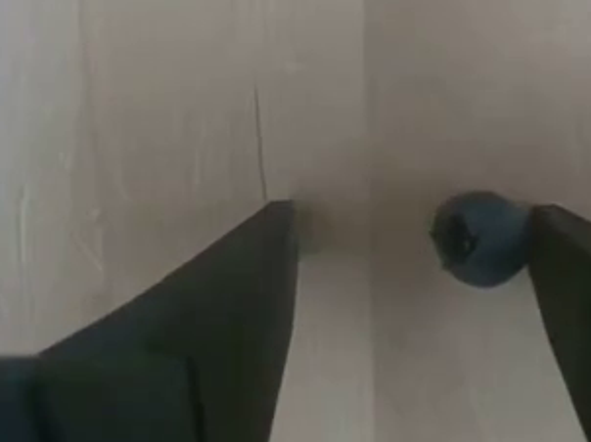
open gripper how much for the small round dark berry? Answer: 1.4 cm.
